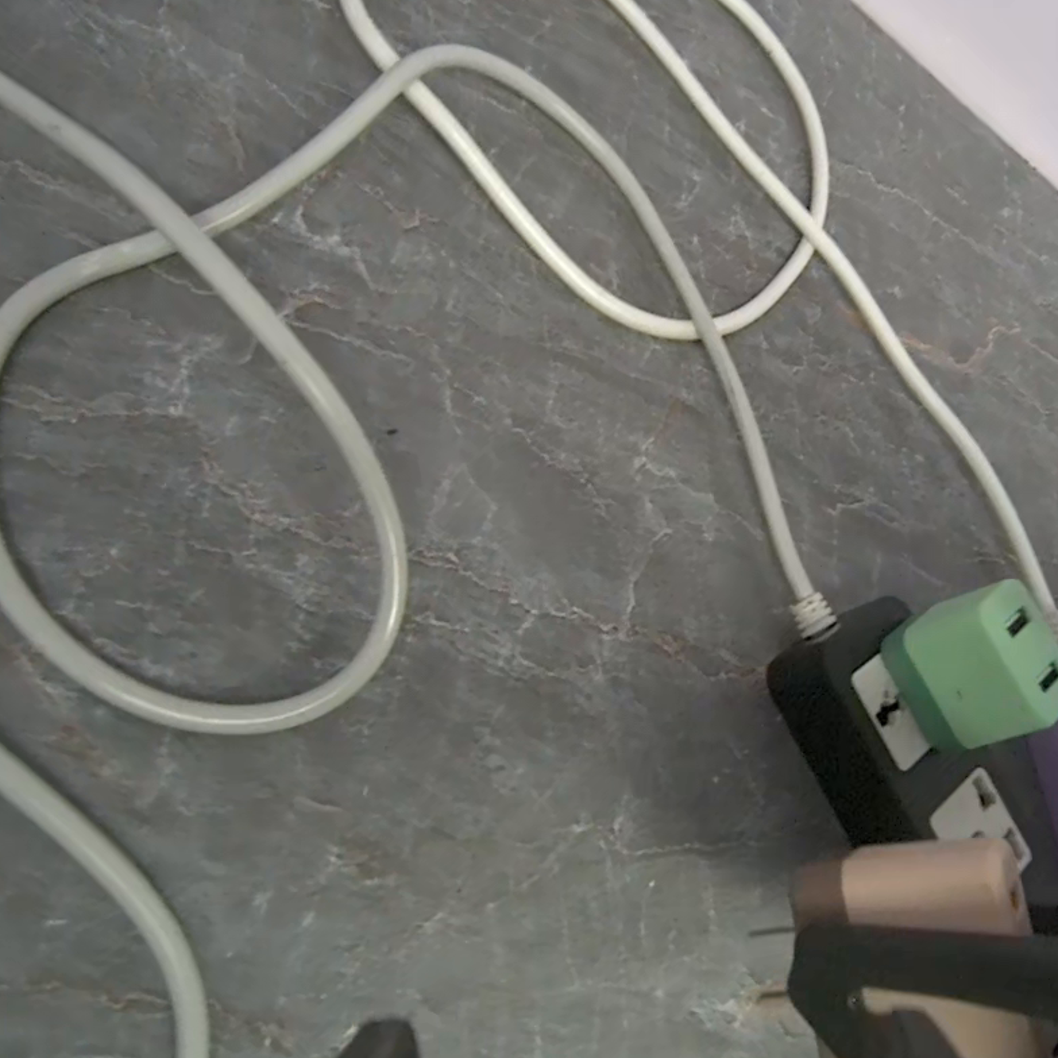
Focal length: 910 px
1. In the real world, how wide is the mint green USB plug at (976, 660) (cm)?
Approximately 5.0 cm
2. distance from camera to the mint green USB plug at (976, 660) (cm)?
Approximately 27.8 cm
